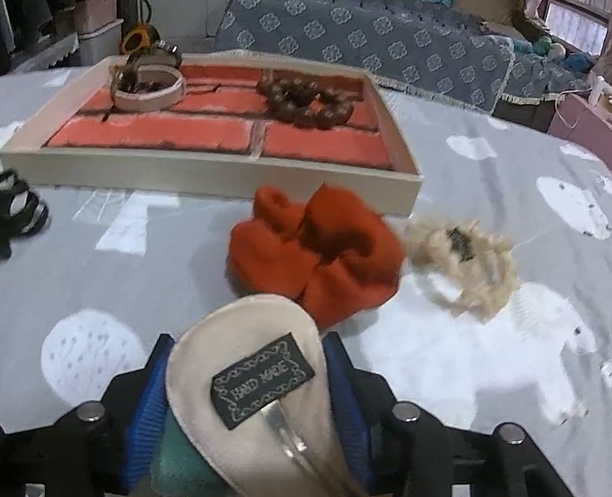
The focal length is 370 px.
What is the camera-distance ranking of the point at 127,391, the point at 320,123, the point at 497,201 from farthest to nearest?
the point at 320,123 → the point at 497,201 → the point at 127,391

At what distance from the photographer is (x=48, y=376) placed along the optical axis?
5.65 inches

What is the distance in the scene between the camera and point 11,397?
0.425ft

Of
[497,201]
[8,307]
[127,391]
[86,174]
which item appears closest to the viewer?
[127,391]

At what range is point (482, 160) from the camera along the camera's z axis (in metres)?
0.36

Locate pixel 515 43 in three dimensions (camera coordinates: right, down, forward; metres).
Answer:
(1.555, -1.413, 2.057)

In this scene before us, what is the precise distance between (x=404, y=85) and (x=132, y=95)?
4.714 ft

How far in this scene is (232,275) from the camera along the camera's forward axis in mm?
211

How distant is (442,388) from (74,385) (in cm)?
18.4

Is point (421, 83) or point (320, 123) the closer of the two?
point (320, 123)

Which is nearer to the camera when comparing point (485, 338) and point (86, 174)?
point (485, 338)

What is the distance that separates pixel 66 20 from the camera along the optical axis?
184.2 cm

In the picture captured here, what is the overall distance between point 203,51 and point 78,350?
10.514 feet

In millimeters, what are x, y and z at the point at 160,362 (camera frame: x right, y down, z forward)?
(-40, 33, 97)

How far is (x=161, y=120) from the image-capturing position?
33.0 cm

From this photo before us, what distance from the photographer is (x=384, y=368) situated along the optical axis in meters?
0.18

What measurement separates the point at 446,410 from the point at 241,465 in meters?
0.12

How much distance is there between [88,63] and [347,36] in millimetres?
2044

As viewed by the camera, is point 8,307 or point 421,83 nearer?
point 8,307

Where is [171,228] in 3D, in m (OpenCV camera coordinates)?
(-0.087, -0.013, 0.231)

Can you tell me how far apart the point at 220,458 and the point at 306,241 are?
12.0 centimetres

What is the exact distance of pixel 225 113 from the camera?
35.4 cm

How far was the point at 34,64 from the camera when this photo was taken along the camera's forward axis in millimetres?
1519
